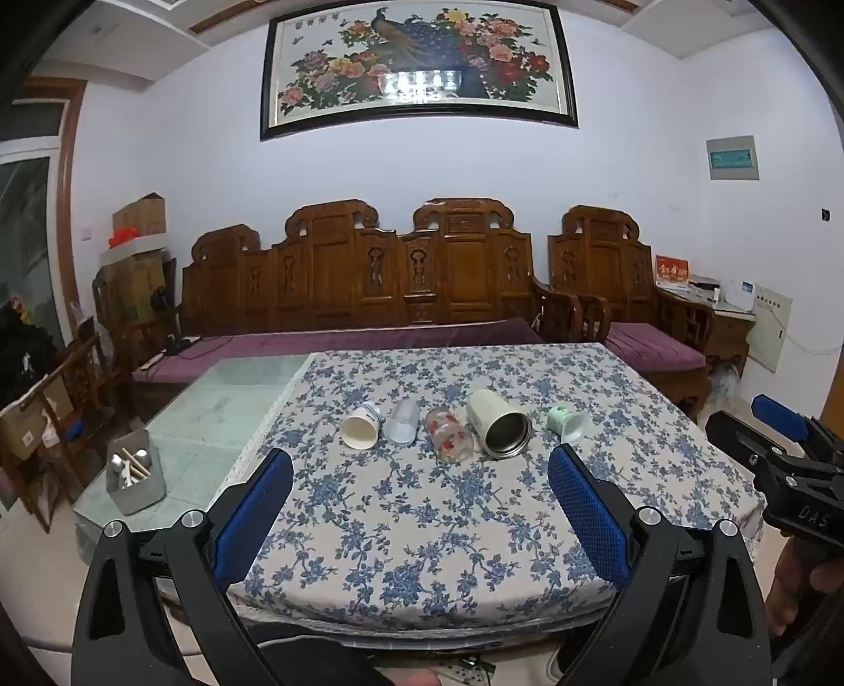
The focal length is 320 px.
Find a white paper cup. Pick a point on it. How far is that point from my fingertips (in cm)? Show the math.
Where the fingertips would meet: pixel (421, 443), depth ≈ 13.1 cm
White paper cup: pixel (360, 426), depth ≈ 57.2 cm
Ahead = object depth - fingertip depth = 57.2 - 13.1 = 44.1 cm
Right of the fingertips ≈ -11.1 cm
Down from the fingertips ≈ 8.8 cm
Straight-line distance = √(ahead² + right² + down²) = √(44.1² + (-11.1)² + 8.8²) = 46.3 cm
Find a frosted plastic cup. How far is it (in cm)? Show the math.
Pixel: (402, 422)
Opposite edges: (397, 443), (404, 399)
Span in the image = √((404 - 397)² + (443 - 399)²) = 45 px
Actual span ≈ 8.7 cm
Depth = focal length × actual span / span in the image = 320 × 8.7 / 45 = 61.9 cm
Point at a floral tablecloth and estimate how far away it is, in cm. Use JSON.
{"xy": [422, 528], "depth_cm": 41.0}
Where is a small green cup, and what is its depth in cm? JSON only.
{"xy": [567, 424], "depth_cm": 55.8}
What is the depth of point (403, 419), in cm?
58.5
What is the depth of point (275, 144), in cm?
143.2
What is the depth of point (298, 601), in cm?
29.8
